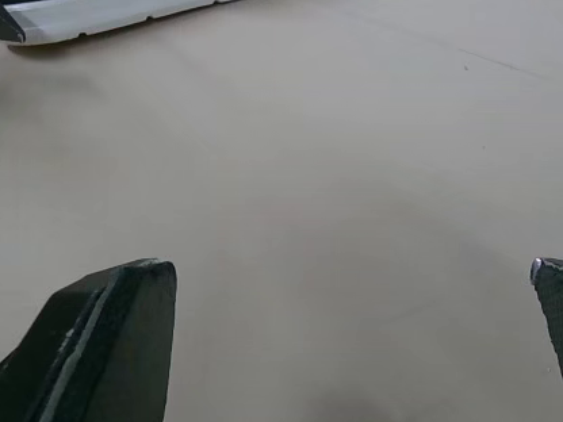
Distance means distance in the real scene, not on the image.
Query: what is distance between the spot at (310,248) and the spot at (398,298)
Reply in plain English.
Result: Straight-line distance, the spot at (310,248) to the spot at (398,298): 33 mm.
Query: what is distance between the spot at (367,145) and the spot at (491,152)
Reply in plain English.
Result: Straight-line distance, the spot at (367,145) to the spot at (491,152): 47 mm.
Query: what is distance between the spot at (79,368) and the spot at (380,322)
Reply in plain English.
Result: Straight-line distance, the spot at (79,368) to the spot at (380,322): 90 mm.
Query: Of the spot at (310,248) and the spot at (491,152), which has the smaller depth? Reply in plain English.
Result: Between the spot at (491,152) and the spot at (310,248), the nearer to the camera turns out to be the spot at (310,248).
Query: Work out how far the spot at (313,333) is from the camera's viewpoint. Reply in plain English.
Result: Relative to the camera, the spot at (313,333) sits at a depth of 135 mm.
